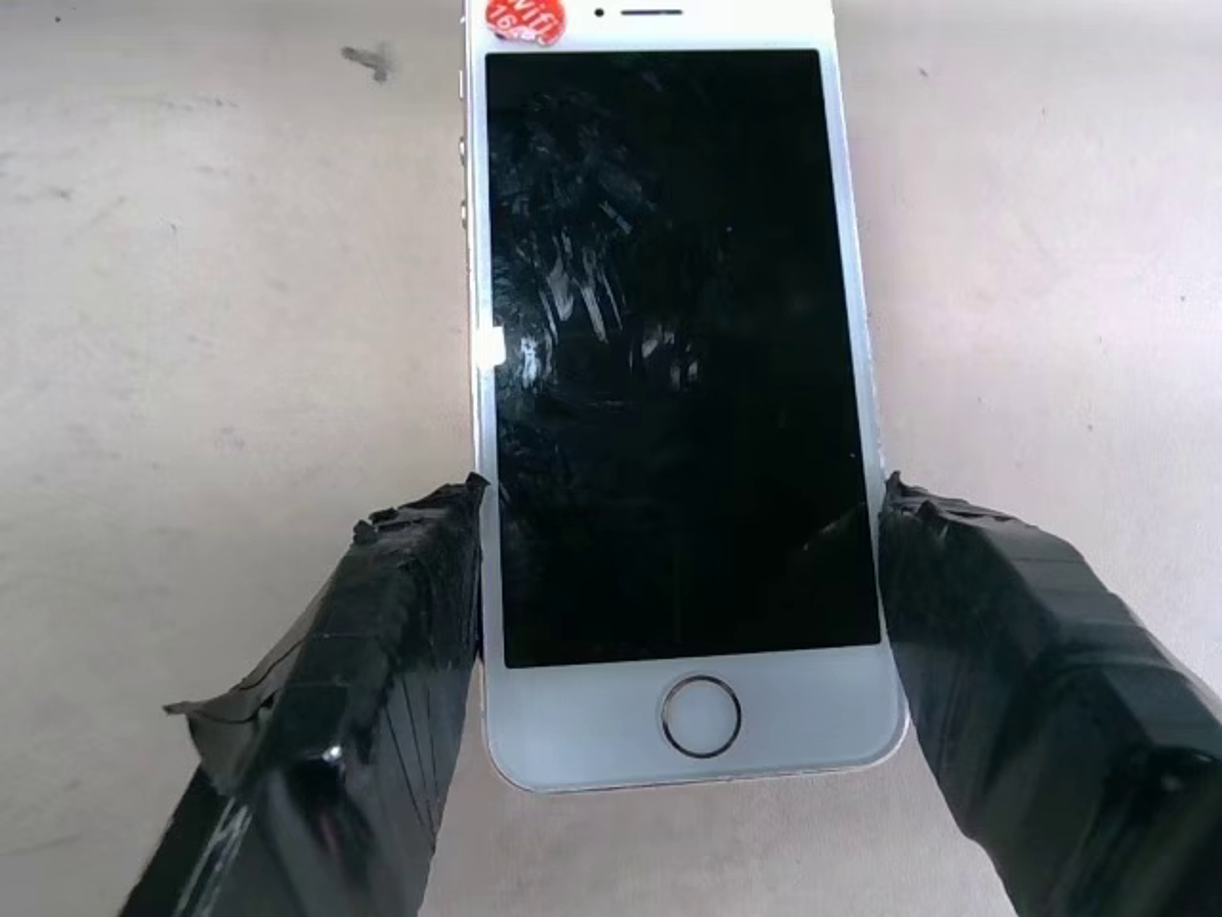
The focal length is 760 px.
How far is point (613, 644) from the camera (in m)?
0.095
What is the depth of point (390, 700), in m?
0.062
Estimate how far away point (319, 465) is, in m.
0.109
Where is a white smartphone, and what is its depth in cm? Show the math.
Position in the image: (671, 365)
Edge pixels: (474, 398), (871, 383)
Span in pixels = sqrt((871 - 474)^2 + (398 - 383)^2) = 397 px
True span: about 5.4 cm
Distance from the camera = focal length * true span / span in pixels = 760 * 5.4 / 397 = 10.3 cm
